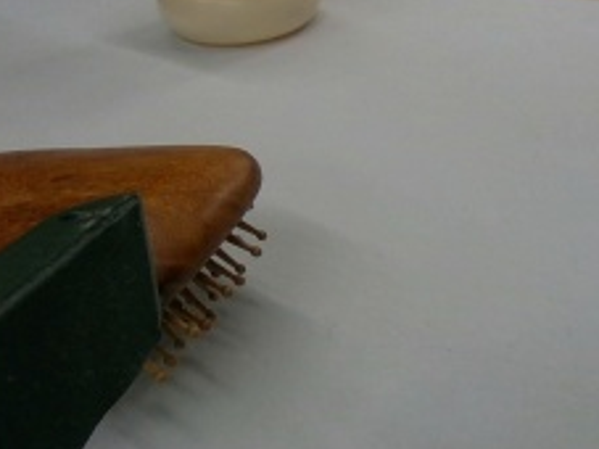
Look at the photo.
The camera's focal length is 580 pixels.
| the surface at column 447, row 310 depth (centimeters) | 17.1 |
| the surface at column 288, row 93 depth (centimeters) | 30.3 |
| the surface at column 122, row 17 depth (centimeters) | 43.1 |
| the surface at column 69, row 1 depth (centimeters) | 47.3 |
| the surface at column 19, row 429 depth (centimeters) | 6.3 |
| the surface at column 101, row 349 depth (centimeters) | 7.7 |
| distance from camera to the surface at column 83, row 413 (centimeters) | 7.3 |
| the surface at column 122, row 17–the surface at column 447, row 310 distance (centimeters) | 35.5 |
